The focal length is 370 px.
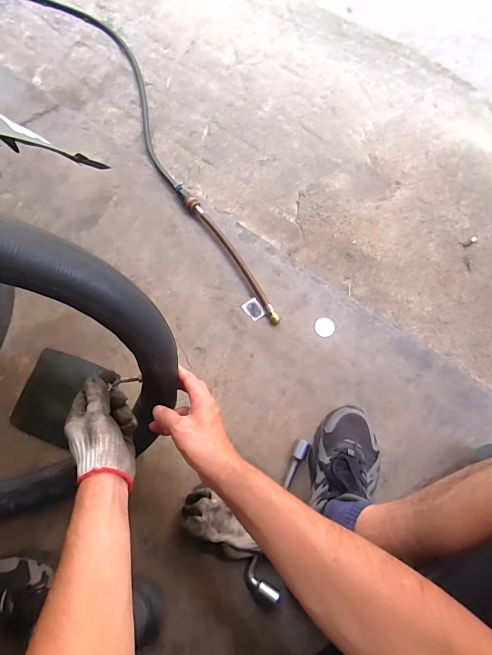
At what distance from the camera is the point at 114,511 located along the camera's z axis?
1.267 ft

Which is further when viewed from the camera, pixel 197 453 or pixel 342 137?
pixel 342 137

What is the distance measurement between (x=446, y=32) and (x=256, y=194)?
122.6 cm

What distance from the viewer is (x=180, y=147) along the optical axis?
914 mm

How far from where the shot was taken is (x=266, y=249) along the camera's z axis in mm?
790

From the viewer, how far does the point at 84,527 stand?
0.357 meters

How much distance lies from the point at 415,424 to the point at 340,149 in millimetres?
717

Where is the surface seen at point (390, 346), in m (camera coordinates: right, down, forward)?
(0.275, 0.037, 0.716)

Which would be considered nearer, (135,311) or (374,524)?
(135,311)

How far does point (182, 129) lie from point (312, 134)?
0.346 meters

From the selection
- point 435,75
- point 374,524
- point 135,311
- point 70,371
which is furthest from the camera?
point 435,75

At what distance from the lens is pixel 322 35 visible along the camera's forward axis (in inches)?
49.87

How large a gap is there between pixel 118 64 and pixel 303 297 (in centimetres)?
88.0

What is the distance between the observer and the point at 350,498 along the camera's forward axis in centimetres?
51.7

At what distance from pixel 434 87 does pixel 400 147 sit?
15.57 inches

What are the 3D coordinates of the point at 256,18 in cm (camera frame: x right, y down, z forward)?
(3.5, -107.1, 127.4)

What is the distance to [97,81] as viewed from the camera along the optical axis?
995 mm

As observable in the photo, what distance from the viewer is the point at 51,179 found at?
0.855 meters

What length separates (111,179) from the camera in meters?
0.844

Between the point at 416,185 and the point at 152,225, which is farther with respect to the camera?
the point at 416,185

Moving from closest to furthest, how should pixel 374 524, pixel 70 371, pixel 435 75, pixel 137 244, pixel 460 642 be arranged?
pixel 460 642
pixel 374 524
pixel 70 371
pixel 137 244
pixel 435 75

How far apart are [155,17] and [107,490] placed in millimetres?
1394

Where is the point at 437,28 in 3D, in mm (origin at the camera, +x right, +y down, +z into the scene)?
(726, -1136, 1420)
